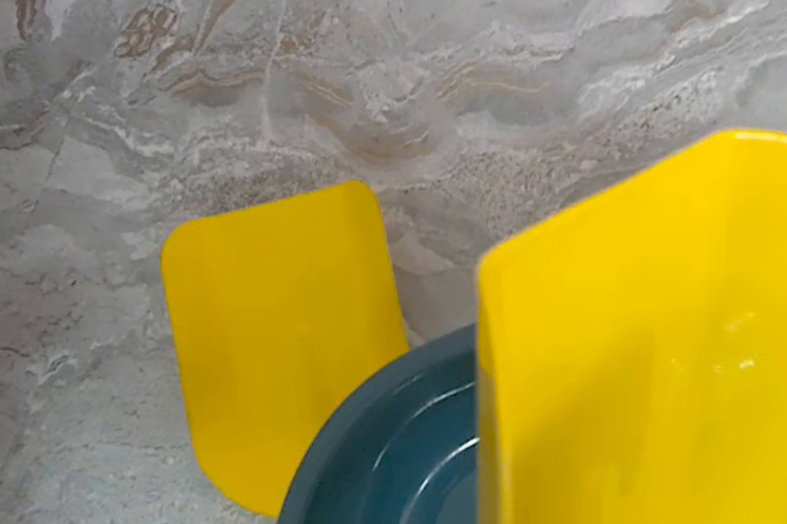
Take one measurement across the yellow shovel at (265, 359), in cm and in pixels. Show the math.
Actual size ≈ 6.4 cm
Endpoints: (181, 377), (405, 330)
Size in pixels = √((405 - 181)² + (377 - 330)²) = 229 px
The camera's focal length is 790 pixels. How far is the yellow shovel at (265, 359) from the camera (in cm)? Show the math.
Distance from the camera = focal length × actual size / size in pixels = 790 × 6.4 / 229 = 22.1 cm
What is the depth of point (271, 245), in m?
0.232
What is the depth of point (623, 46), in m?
0.260
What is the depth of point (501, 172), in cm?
25.1
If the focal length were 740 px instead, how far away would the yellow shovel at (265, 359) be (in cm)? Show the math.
Distance from the camera = focal length × actual size / size in pixels = 740 × 6.4 / 229 = 20.7 cm
